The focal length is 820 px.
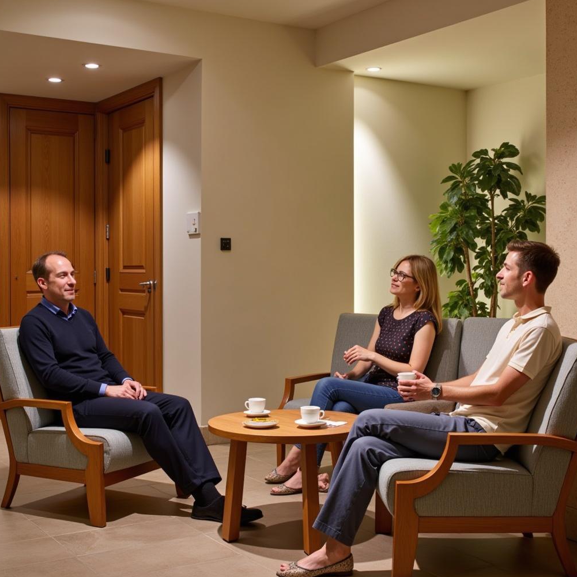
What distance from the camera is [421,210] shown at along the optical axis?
6.35 m

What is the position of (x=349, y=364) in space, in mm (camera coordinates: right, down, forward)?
(303, 375, 4052)

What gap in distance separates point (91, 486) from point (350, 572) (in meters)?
1.23

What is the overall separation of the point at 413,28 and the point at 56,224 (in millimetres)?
3018

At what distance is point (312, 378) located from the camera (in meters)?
4.58

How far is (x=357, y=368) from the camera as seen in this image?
4220 mm

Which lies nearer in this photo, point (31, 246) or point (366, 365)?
point (366, 365)

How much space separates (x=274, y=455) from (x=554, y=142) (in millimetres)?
2463

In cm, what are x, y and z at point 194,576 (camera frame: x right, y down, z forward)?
(-34, 104, 295)

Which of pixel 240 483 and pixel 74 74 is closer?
pixel 240 483

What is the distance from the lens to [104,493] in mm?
3508

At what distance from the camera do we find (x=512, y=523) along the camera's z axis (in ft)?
9.32

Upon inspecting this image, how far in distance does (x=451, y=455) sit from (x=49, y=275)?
6.86 feet

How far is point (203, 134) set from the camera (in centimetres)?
514

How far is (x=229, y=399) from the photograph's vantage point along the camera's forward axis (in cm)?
531

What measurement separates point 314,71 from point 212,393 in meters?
2.29

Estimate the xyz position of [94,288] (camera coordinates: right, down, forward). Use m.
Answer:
(-1.50, 0.00, 6.33)

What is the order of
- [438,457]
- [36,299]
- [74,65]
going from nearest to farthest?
1. [438,457]
2. [74,65]
3. [36,299]

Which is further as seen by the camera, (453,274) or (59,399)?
(453,274)

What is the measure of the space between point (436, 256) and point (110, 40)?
294cm

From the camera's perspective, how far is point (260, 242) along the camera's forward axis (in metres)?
5.40

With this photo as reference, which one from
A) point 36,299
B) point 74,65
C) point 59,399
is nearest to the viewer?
point 59,399

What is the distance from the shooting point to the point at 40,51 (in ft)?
16.0
